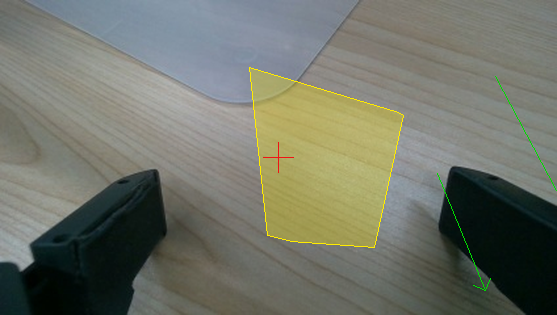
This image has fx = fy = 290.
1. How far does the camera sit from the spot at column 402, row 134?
11.7 cm
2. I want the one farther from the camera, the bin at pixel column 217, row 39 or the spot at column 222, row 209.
The bin at pixel column 217, row 39
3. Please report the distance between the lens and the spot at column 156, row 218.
7.9 cm
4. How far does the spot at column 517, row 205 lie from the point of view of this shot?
6.2 cm
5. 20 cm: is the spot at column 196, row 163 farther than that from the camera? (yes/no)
No
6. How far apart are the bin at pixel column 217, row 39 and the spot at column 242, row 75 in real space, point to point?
2.7 cm
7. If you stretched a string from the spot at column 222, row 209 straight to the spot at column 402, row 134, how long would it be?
7.8 cm
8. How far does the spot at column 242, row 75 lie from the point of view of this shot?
13.1 cm
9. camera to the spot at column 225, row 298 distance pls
9.2 cm
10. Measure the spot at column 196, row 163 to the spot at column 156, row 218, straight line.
3.6 cm
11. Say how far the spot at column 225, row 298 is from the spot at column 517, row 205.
8.3 cm
